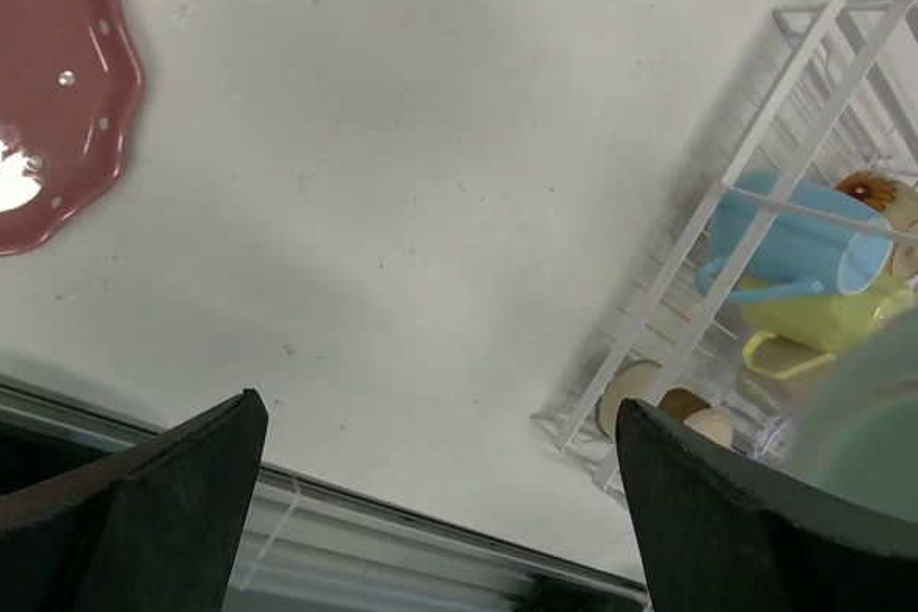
Query: Based on the image, should the gripper go right or left to steer clear of the blue cup at pixel (805, 256)?
Result: left
Query: Would you say the yellow cup at pixel (802, 335) is to the right of my fingertips? True or false?
Result: True.
